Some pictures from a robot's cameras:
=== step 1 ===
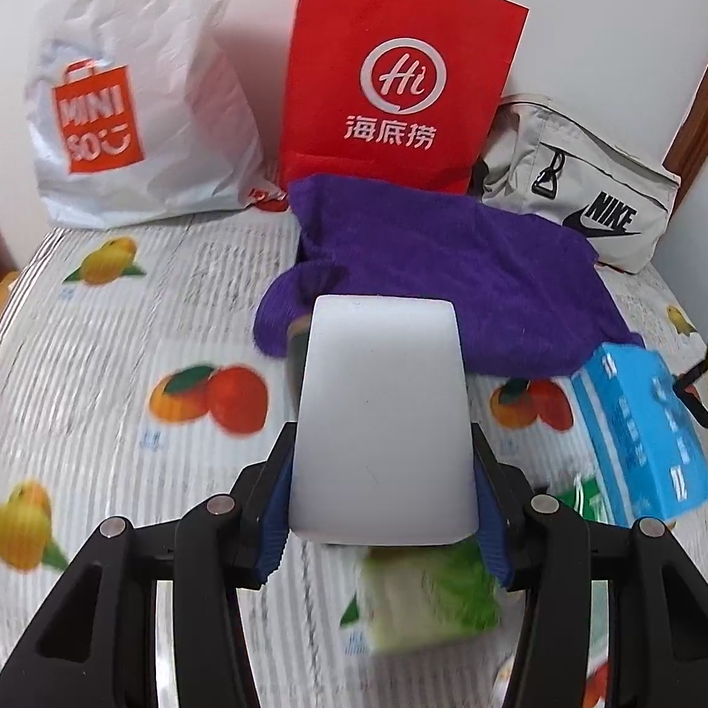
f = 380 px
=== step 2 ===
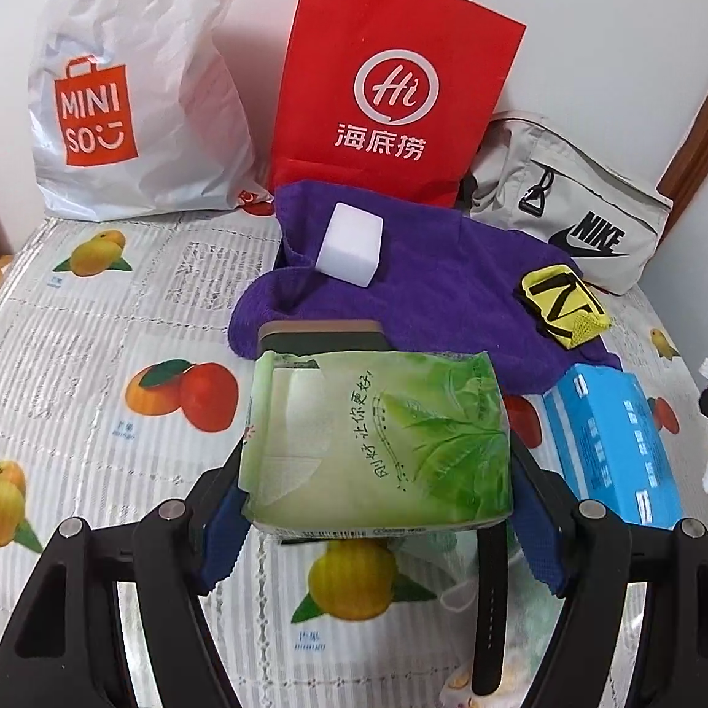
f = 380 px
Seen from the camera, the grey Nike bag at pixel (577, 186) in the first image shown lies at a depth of 15.8 inches.
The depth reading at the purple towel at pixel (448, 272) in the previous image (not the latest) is 14.2 inches.
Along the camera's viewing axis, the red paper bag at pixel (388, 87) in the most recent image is 12.5 inches out.
